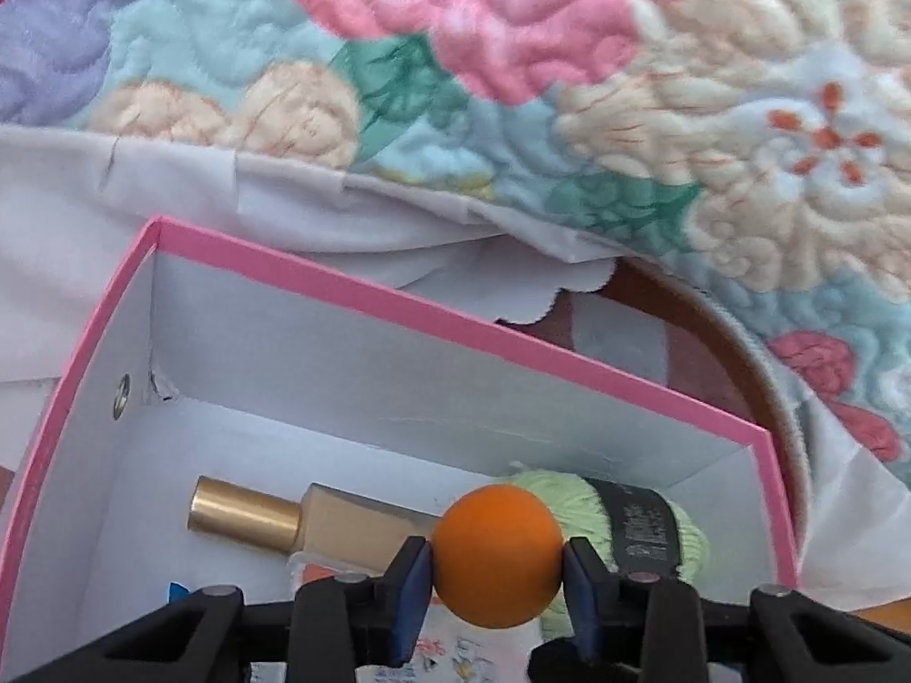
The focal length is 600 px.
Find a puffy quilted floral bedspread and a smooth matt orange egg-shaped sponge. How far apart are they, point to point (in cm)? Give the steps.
Puffy quilted floral bedspread: at (870, 127), depth ≈ 14.8 cm
Smooth matt orange egg-shaped sponge: at (498, 545), depth ≈ 14.6 cm
Difference in the image plane ≈ 17.1 cm
Depth difference = 14.8 − 14.6 = 0.2 cm
Distance = √(difference in the image plane² + depth difference²) = √(17.1² + 0.2²) = 17.1 cm
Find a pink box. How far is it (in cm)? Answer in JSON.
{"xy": [270, 370], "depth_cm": 23.8}
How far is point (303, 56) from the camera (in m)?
0.186
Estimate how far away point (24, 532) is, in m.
0.115
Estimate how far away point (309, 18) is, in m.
0.176
